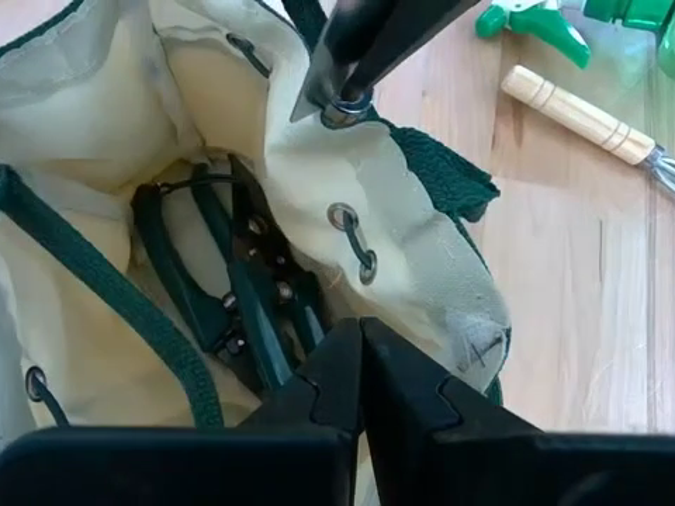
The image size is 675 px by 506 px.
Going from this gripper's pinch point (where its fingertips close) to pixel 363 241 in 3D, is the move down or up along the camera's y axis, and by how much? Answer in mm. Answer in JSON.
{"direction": "up", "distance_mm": 23}

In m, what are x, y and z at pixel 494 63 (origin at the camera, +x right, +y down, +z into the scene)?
(0.101, -0.123, 0.301)

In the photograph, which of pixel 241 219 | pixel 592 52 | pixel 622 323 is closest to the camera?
pixel 241 219

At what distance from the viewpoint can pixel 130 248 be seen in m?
0.222

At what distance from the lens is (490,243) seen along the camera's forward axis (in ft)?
0.864

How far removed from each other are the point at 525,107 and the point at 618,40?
8.9 centimetres

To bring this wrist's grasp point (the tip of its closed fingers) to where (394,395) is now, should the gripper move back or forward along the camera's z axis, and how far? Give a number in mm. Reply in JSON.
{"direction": "back", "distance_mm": 37}

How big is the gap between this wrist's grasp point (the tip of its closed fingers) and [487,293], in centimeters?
3.5

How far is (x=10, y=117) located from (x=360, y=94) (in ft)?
0.355

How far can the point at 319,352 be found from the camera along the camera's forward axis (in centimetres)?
8.4

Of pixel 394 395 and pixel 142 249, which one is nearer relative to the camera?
pixel 394 395

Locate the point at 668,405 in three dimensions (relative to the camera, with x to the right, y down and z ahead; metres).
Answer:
(0.173, 0.080, 0.245)

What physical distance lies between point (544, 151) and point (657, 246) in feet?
0.275

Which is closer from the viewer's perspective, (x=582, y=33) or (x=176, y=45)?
(x=176, y=45)

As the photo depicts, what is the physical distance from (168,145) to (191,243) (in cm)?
5.1

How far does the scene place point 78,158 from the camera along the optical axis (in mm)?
167

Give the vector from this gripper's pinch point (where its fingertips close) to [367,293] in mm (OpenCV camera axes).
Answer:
(4, -9, 14)

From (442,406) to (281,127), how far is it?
0.304ft

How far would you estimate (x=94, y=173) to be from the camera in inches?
7.20

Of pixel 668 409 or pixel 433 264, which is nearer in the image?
pixel 433 264

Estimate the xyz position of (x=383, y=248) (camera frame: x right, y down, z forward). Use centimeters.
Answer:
(1.2, -0.1, 12.3)

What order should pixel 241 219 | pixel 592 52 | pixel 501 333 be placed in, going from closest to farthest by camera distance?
pixel 501 333 → pixel 241 219 → pixel 592 52

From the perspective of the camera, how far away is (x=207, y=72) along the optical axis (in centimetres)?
16.7

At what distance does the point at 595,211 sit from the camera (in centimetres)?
27.5

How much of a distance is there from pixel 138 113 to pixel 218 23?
0.171 ft

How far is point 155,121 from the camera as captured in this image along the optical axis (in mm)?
184

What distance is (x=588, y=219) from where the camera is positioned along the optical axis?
0.273m
